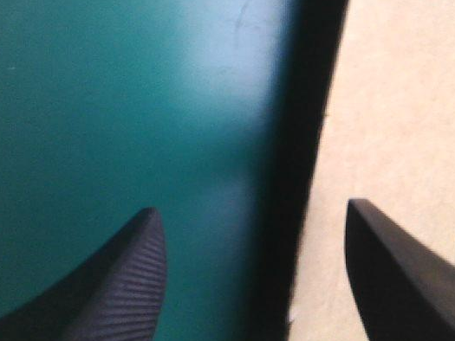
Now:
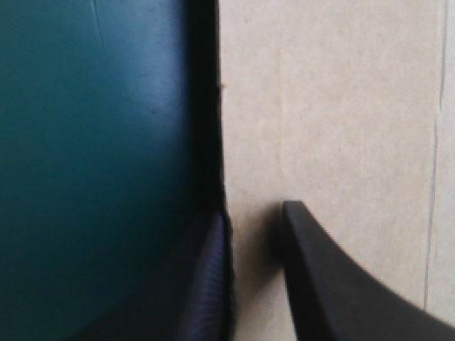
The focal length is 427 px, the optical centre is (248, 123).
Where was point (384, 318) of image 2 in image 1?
on the gripper
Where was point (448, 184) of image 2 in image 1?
out of view
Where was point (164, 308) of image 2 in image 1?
on the gripper
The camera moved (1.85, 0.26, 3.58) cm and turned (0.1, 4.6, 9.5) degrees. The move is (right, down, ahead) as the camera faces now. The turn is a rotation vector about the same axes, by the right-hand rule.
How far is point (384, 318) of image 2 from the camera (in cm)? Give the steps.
In image 1: it moves with the camera, so can't triangulate
Estimated depth ~ 6.5 cm
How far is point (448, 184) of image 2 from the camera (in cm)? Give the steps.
In image 1: out of view, so can't triangulate
Estimated depth ~ 17.4 cm
